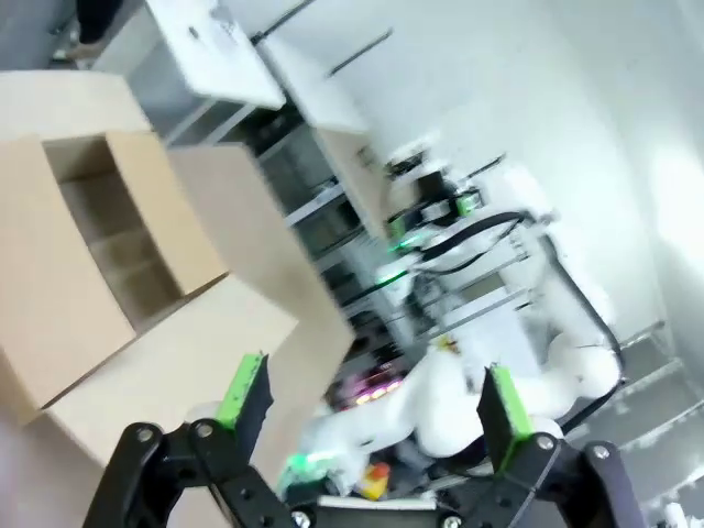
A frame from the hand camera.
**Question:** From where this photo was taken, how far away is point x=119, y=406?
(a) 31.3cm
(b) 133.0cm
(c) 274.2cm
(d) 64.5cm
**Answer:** (a)

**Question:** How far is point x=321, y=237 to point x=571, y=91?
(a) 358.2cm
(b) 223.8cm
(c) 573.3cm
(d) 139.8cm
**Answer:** (b)

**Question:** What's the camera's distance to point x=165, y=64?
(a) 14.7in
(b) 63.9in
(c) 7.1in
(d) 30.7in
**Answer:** (b)

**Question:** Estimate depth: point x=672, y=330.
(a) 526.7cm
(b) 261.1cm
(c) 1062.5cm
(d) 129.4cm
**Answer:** (b)

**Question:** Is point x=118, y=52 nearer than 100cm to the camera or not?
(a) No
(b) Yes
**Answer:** (a)

